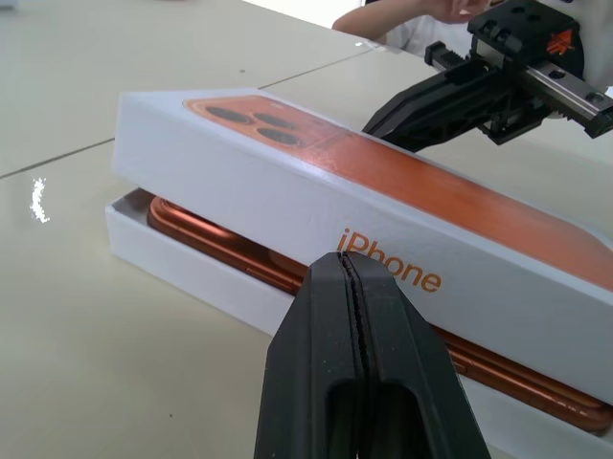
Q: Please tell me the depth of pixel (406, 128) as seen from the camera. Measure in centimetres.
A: 17.8
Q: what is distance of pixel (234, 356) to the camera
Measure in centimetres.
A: 11.8
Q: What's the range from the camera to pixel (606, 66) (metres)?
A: 0.170
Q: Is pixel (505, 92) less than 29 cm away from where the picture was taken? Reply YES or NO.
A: YES
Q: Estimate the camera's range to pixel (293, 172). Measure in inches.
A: 4.1
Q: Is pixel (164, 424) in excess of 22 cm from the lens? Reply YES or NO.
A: NO
